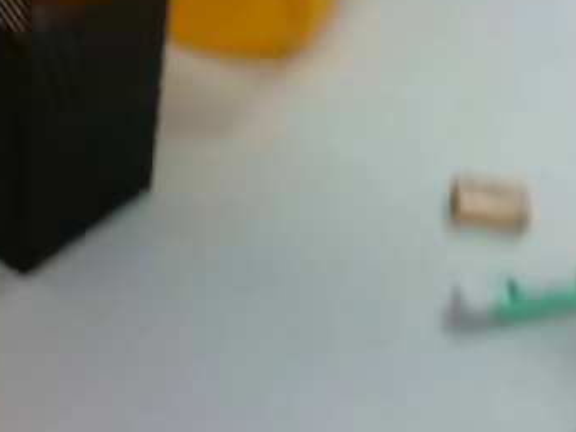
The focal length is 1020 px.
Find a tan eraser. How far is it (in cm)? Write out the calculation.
Position in the image: (491, 205)
Edges: (452, 198), (528, 211)
Size in the image = sqrt((528 - 452)^2 + (211 - 198)^2) = 77 px
Actual size ≈ 3.3 cm
Distance = focal length * actual size / size in the image = 1020 * 3.3 / 77 = 43.7 cm
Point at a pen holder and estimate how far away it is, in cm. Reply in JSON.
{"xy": [37, 51], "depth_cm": 31.0}
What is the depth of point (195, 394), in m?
0.357
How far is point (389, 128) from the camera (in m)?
0.494
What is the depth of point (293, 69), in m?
0.518
